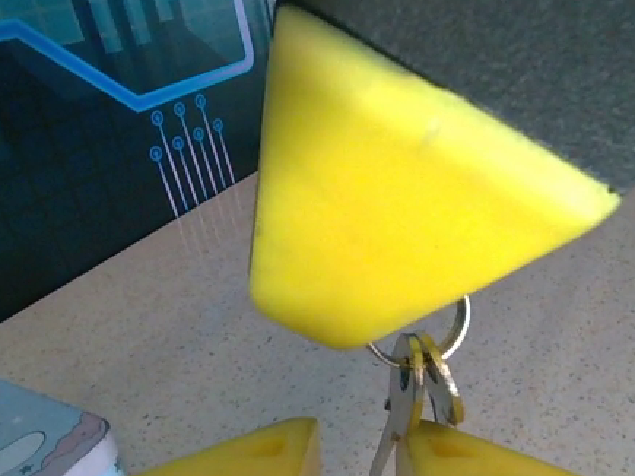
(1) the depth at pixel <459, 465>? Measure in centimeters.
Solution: 7.3
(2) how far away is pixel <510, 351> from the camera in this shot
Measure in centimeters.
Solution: 39.1
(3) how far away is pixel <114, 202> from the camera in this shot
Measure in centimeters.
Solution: 67.2
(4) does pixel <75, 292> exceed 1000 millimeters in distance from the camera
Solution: No.
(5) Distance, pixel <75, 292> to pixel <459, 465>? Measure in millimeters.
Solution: 593
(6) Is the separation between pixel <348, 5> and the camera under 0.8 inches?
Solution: No.
